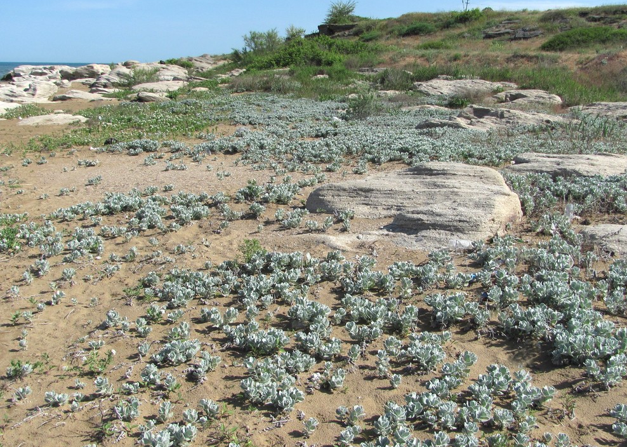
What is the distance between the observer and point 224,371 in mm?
4141

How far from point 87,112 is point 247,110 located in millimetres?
6654

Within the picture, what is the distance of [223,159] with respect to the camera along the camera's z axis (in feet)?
36.8

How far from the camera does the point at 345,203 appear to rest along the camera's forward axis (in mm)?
7302

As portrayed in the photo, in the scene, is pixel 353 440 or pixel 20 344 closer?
pixel 353 440

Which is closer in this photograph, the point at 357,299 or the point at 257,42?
the point at 357,299

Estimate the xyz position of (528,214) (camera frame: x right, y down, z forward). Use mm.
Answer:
(3081, -123, 6807)

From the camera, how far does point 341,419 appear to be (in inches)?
137

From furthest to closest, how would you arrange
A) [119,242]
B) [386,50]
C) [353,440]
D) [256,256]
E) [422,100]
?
1. [386,50]
2. [422,100]
3. [119,242]
4. [256,256]
5. [353,440]

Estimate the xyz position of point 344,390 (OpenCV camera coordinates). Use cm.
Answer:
(25, 132, 380)

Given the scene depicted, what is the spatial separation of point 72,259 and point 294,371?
3747mm

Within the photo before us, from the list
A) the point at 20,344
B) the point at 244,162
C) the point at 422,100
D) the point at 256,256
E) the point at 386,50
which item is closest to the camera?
the point at 20,344

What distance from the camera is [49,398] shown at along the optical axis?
3.75m

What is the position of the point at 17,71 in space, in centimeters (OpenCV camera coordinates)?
(-2558, -1314, 4294)

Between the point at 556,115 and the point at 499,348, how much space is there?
43.9ft

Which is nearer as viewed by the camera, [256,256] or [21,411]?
[21,411]

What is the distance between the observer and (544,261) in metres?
5.17

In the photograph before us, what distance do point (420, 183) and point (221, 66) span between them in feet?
113

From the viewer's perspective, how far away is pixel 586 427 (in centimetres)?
323

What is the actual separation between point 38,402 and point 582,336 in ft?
14.2

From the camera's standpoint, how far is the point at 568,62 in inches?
1050

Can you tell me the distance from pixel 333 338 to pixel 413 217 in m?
2.71

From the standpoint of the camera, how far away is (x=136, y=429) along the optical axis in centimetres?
351
